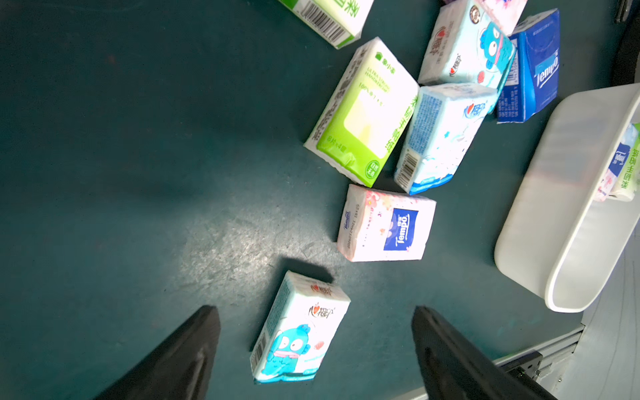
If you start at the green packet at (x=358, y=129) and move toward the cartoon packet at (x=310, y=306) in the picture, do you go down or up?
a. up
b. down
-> b
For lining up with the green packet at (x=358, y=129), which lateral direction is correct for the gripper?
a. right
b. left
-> a
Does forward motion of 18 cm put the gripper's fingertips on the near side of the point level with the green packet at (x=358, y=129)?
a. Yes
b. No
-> b
